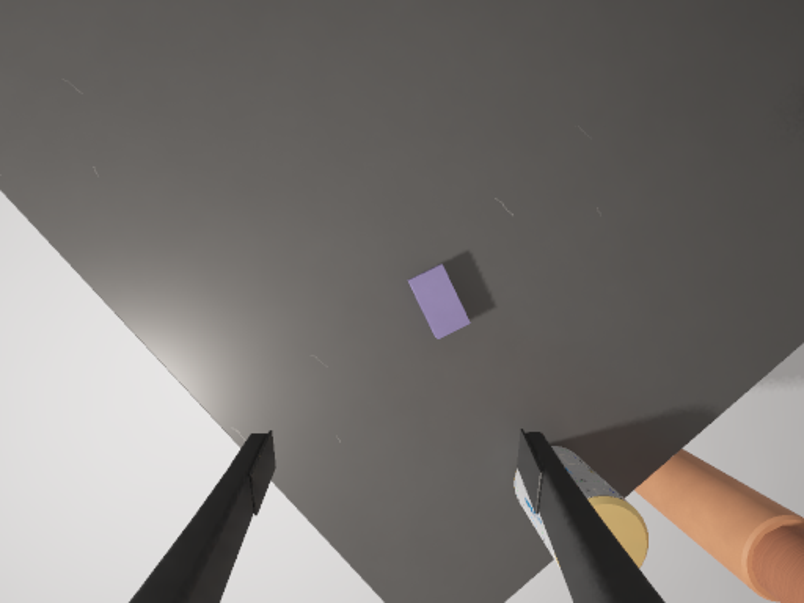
**Question:** Up or down from the gripper's aim in the wrist cam: how far to the spot at (366, 542)? (in mm)
**Answer:** 281 millimeters down

**Question:** Compute the x-y correction (gripper frame, no approach) needed to point the gripper at the spot at (335, 211). (in mm)
**Answer:** 58 millimeters to the left, 32 millimeters up

**Question:** how far r the fingers from the block
(in mm)
**Answer:** 277 millimeters

**Question:** In 3D, how far are the fingertips from the spot at (201, 374)? (in mm)
**Answer:** 349 millimeters

**Question:** lateral delta fingertips to the spot at (366, 542)
(in mm)
**Answer:** 31 millimeters to the left

